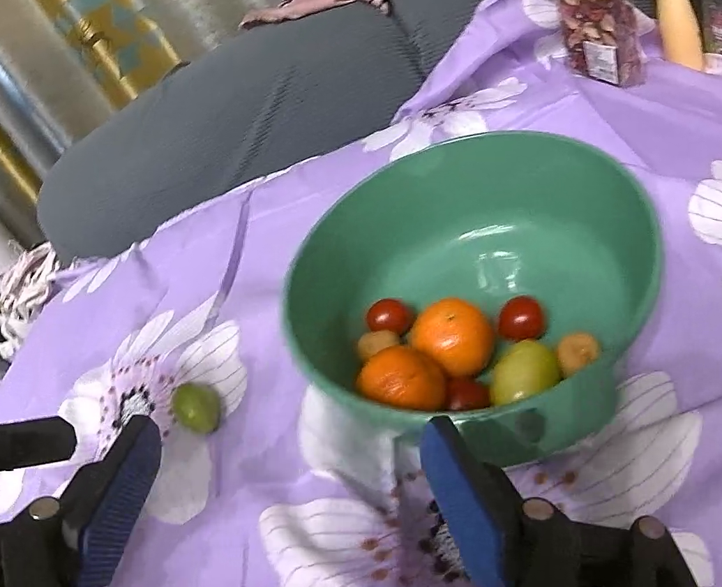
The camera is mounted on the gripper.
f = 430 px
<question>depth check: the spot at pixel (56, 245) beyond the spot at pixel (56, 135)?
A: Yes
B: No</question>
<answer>B: No</answer>
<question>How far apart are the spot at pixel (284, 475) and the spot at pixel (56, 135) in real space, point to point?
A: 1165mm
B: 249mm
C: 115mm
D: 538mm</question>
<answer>A: 1165mm</answer>
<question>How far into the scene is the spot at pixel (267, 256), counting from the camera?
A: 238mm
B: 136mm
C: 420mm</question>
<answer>C: 420mm</answer>
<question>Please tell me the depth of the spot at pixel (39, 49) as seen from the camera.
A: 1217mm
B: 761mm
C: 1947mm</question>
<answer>B: 761mm</answer>
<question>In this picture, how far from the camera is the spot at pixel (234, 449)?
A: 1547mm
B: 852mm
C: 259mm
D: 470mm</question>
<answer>C: 259mm</answer>
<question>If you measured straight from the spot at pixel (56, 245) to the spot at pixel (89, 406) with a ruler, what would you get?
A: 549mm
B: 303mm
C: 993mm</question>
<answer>A: 549mm</answer>
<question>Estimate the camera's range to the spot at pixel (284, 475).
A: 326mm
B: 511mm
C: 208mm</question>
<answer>C: 208mm</answer>
